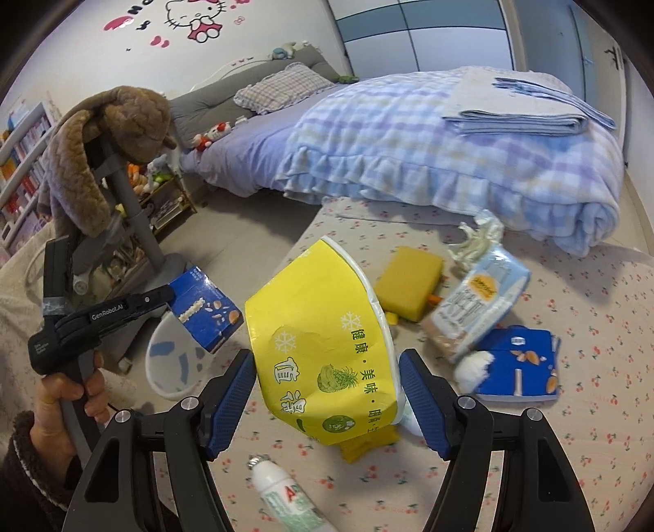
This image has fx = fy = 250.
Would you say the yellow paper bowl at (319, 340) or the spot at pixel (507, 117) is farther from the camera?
The spot at pixel (507, 117) is deeper.

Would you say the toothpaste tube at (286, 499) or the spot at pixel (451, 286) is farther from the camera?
The spot at pixel (451, 286) is deeper.

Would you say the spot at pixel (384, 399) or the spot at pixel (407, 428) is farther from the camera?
The spot at pixel (407, 428) is deeper.

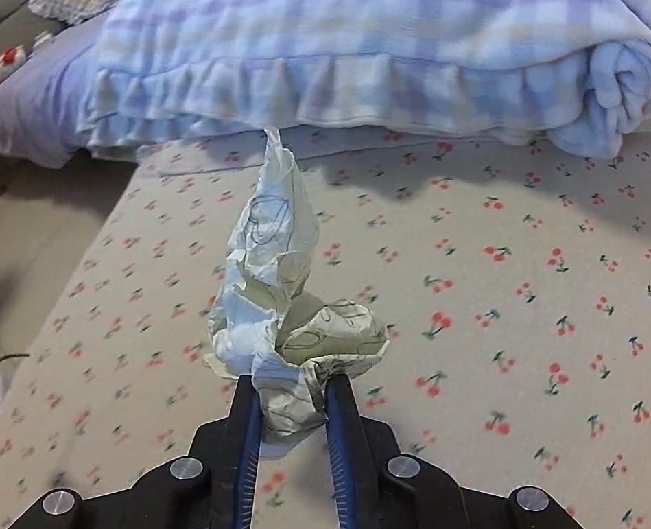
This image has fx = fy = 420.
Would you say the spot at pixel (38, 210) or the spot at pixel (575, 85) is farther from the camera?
The spot at pixel (38, 210) is deeper.

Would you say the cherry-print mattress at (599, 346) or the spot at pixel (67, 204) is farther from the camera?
The spot at pixel (67, 204) is deeper.

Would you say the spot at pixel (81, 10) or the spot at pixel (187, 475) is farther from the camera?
The spot at pixel (81, 10) is deeper.

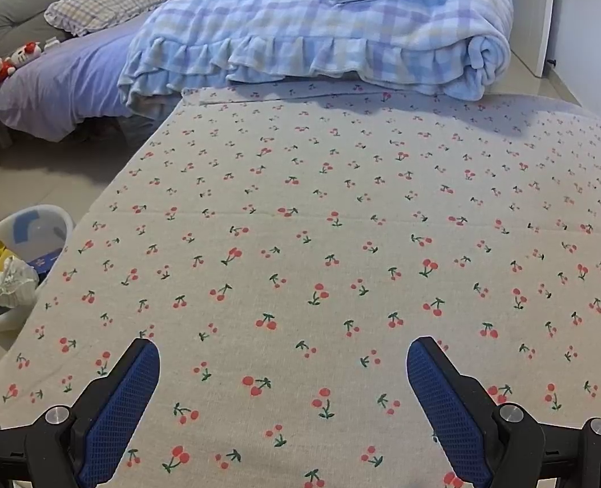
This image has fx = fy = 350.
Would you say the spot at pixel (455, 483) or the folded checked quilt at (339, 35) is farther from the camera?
The folded checked quilt at (339, 35) is deeper.

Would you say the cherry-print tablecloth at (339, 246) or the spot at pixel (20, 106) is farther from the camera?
The spot at pixel (20, 106) is deeper.

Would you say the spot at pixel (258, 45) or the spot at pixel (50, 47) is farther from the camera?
The spot at pixel (50, 47) is deeper.

